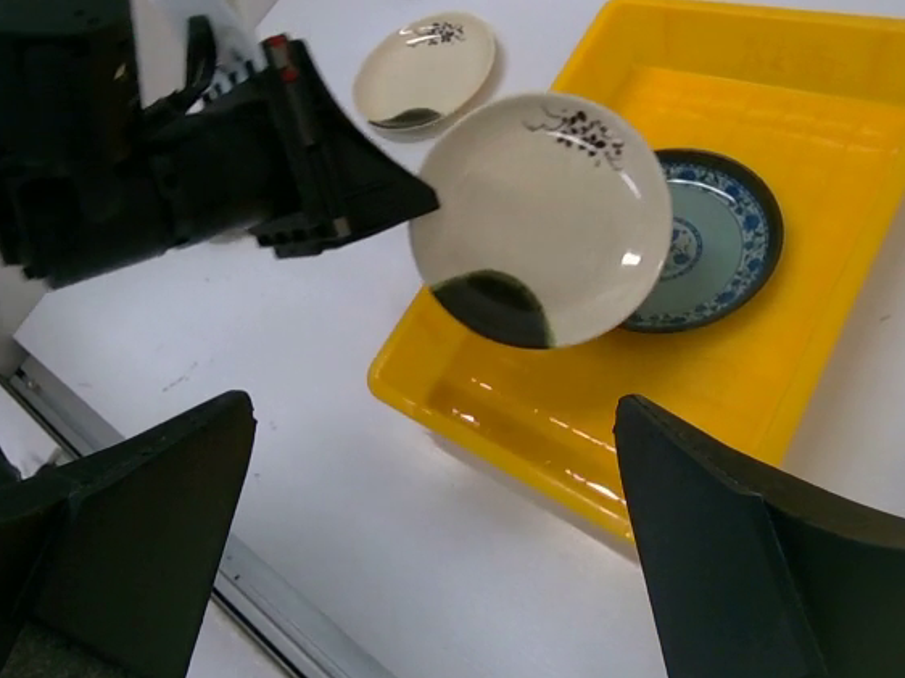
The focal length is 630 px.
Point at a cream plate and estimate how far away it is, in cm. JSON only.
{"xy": [543, 247], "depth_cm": 37.8}
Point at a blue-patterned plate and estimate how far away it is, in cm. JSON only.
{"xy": [728, 227], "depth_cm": 43.5}
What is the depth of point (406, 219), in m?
0.357
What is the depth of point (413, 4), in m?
0.693
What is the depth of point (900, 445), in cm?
35.1
